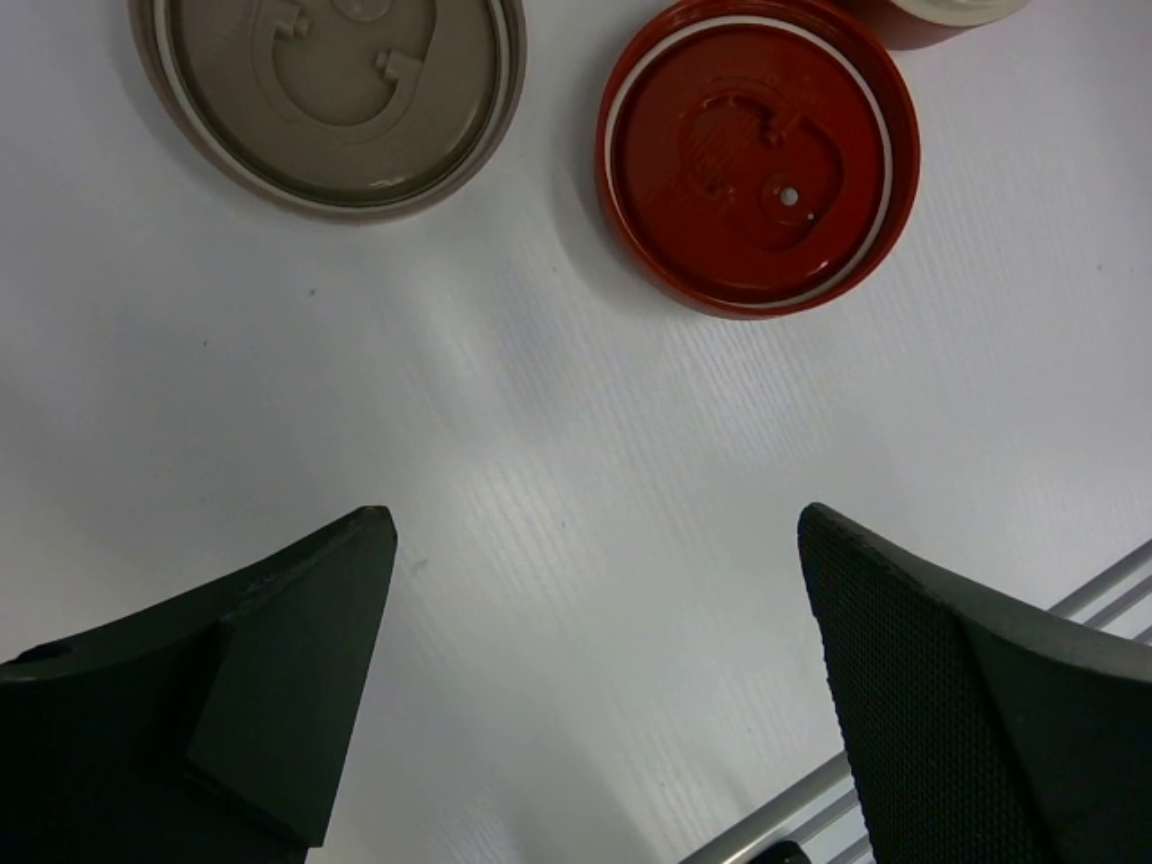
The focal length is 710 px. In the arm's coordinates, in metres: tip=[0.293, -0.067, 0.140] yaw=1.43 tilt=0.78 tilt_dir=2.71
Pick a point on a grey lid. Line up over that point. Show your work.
Grey lid: at (357, 108)
Spot straight below the gripper: (505, 441)
Error right in the picture ≈ -0.049 m
Error up in the picture ≈ 0.116 m
Picture right, in the arm's axes = (cos(yaw), sin(yaw)) = (cos(1.43), sin(1.43)) = (0.140, 0.990)
Picture up, in the arm's axes = (-sin(yaw), cos(yaw)) = (-0.990, 0.140)
Move = error right · picture right + error up · picture up = -0.049 · (0.140, 0.990) + 0.116 · (-0.990, 0.140) = (-0.122, -0.032) m
Goal = tip + move = (0.293, -0.067) + (-0.122, -0.032) = (0.171, -0.099) m
Length of the move = √((-0.122)² + (-0.032)²) = 0.126 m
Lined up to begin with (within 0.02 m)? 0.126 ≥ 0.02, so no
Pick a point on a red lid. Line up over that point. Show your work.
Red lid: at (758, 153)
Spot straight below the gripper: (505, 441)
Error right in the picture ≈ 0.093 m
Error up in the picture ≈ 0.106 m
Picture right, in the arm's axes = (cos(yaw), sin(yaw)) = (cos(1.43), sin(1.43)) = (0.140, 0.990)
Picture up, in the arm's axes = (-sin(yaw), cos(yaw)) = (-0.990, 0.140)
Move = error right · picture right + error up · picture up = 0.093 · (0.140, 0.990) + 0.106 · (-0.990, 0.140) = (-0.092, 0.107) m
Goal = tip + move = (0.293, -0.067) + (-0.092, 0.107) = (0.201, 0.040) m
Length of the move = √((-0.092)² + 0.107²) = 0.141 m
Lined up to begin with (within 0.02 m)? 0.141 ≥ 0.02, so no
